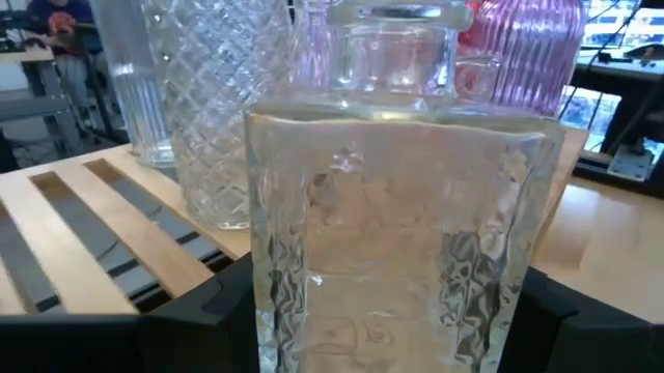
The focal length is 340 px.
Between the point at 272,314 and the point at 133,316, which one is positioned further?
the point at 272,314

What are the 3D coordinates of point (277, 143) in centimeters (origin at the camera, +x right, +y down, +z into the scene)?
(-1.0, -0.8, 6.1)

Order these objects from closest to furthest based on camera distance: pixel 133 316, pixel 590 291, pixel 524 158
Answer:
pixel 133 316, pixel 524 158, pixel 590 291

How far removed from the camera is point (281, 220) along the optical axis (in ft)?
0.216

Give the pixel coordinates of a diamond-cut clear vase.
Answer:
(217, 114)

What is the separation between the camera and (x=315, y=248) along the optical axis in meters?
0.068

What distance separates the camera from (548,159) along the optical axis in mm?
62

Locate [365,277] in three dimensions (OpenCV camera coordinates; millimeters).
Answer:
(6, 18, 69)

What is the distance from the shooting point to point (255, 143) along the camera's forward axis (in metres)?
0.061

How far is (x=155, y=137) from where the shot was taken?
9.25 inches

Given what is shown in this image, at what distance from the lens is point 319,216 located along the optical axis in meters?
0.066

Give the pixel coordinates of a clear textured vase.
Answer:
[394,238]

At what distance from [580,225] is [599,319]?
0.476 metres

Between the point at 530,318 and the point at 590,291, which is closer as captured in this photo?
the point at 530,318

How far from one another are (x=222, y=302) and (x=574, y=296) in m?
0.069

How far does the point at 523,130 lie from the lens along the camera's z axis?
6.1 cm

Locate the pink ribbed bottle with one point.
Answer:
(529,52)

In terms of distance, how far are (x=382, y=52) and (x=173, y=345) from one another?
0.062m

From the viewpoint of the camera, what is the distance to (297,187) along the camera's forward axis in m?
0.064

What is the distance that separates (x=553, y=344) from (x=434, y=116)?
45 mm
